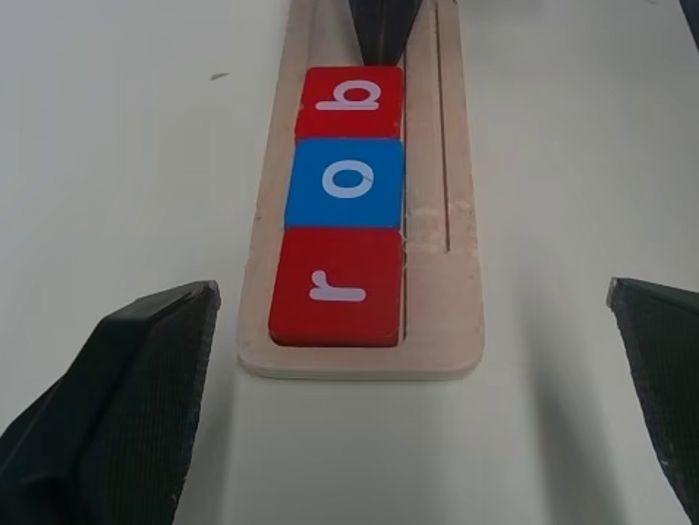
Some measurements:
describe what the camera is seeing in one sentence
A pale wooden tray on a whitish surface holds a row of two red tiles and a blue one with white letters, with dark gripper fingers at the edges.
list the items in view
wooden tray, two red letter tiles, one blue letter tile, dark gripper fingers
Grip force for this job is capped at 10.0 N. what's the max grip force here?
10.0 N
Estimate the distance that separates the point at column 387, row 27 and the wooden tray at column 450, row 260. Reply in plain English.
From the point at column 387, row 27 to the wooden tray at column 450, row 260 it is 7.7 cm.
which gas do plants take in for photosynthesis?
carbon dioxide
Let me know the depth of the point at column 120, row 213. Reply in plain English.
From the lens, the point at column 120, row 213 is about 16.5 cm away.
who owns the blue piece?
can't tell from a photo
